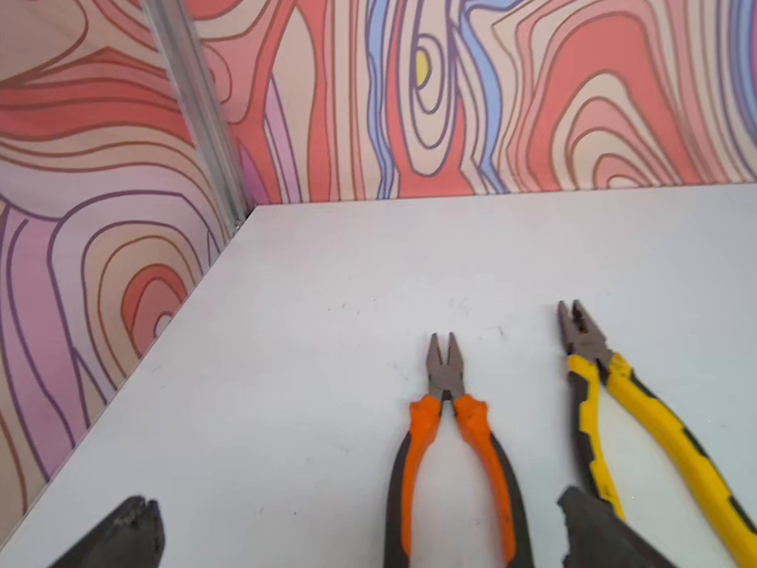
For the fingertips to be even with the long-nosed orange pliers @ column 447, row 389, the arm must advance 0.157 m.
In the pointing direction, the distance still to close between the jaws and the yellow-and-black-handled steel combination pliers @ column 594, row 365 is 0.159 m.
The horizontal offset in the image from the tool tip to the long-nosed orange pliers @ column 447, row 389 is 0.062 m to the right.
